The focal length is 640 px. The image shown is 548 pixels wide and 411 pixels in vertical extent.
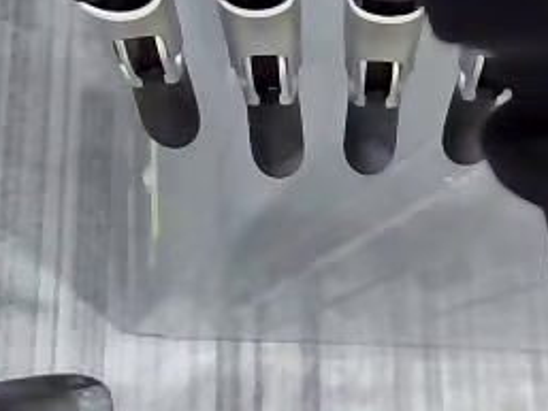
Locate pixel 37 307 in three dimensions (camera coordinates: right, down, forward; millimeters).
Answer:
(-192, 87, 576)

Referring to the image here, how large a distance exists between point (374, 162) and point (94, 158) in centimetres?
47.1

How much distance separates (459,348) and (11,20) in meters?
0.53

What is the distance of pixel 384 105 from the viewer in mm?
160

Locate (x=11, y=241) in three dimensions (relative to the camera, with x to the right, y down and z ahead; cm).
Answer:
(-21.3, 3.3, 58.6)

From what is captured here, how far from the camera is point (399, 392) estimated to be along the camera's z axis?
634 mm

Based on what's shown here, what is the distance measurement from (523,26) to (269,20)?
0.09m

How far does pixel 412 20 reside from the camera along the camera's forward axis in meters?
0.13

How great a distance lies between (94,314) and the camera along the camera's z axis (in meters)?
0.58

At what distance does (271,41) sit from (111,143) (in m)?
0.50

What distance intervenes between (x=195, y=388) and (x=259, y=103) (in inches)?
18.29

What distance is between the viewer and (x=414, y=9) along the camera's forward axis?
12.5cm

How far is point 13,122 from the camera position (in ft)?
2.01

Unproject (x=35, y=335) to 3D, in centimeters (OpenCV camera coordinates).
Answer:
(-19.2, 10.9, 57.0)

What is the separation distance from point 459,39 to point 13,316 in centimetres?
56.2

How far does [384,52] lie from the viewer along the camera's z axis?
0.14m

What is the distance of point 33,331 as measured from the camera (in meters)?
0.57

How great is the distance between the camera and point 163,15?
0.485 ft
